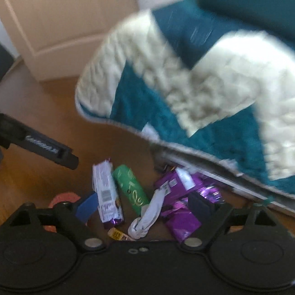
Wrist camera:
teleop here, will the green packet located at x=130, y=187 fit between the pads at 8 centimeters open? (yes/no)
yes

